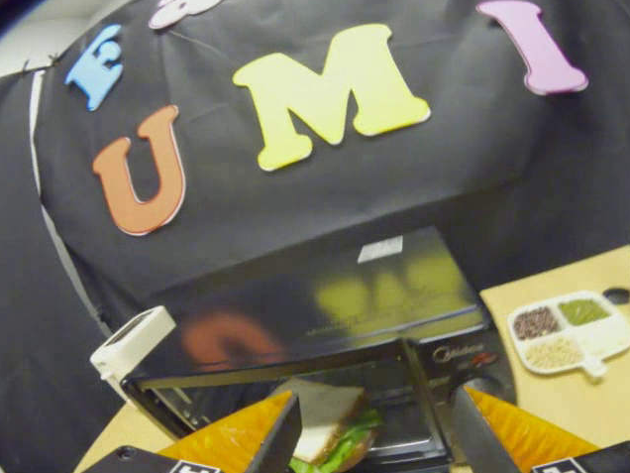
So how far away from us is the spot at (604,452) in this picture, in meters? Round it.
Estimated at 0.04 m.
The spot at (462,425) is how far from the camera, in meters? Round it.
The camera is 0.11 m from the spot at (462,425).
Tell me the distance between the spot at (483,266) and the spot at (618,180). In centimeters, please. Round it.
Around 38 cm, point to point.
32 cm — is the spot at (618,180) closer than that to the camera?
No.
